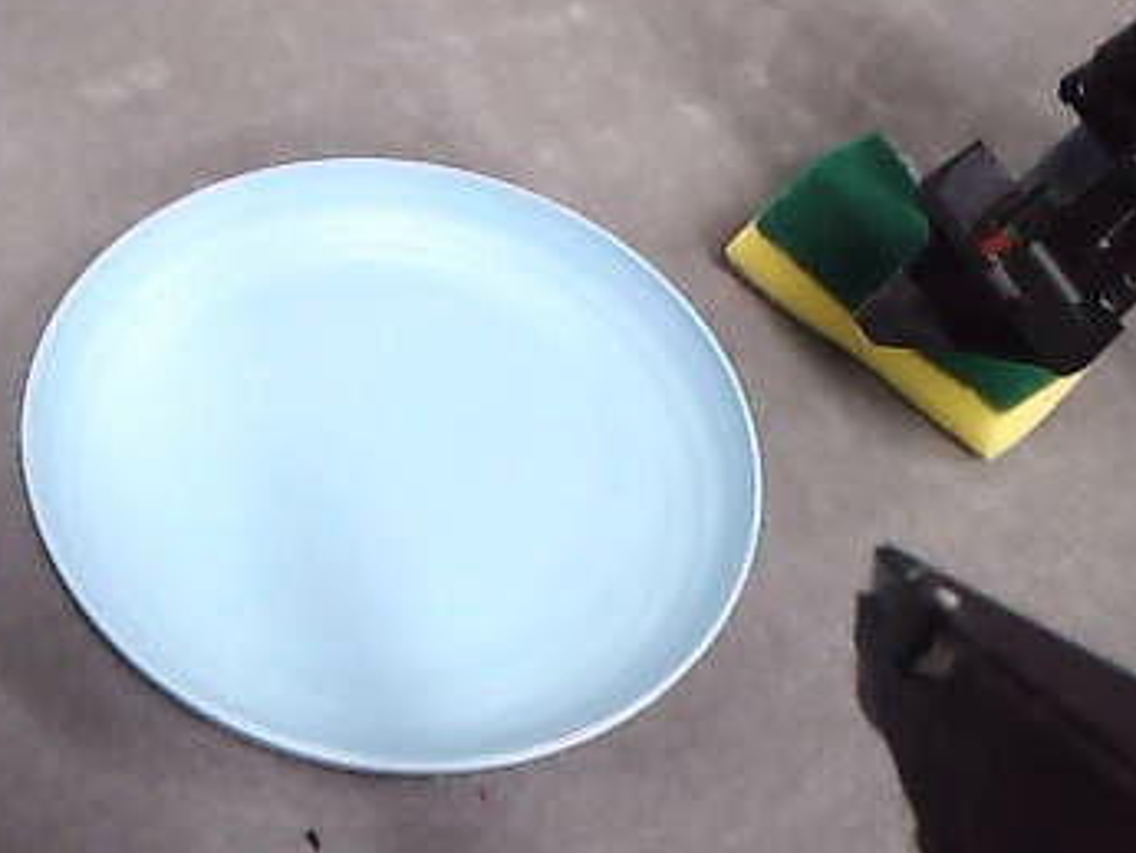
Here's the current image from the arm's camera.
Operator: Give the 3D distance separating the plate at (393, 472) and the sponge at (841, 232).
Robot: 6.2 inches
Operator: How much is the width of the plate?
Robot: 7.9 inches
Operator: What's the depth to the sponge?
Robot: 18.1 inches
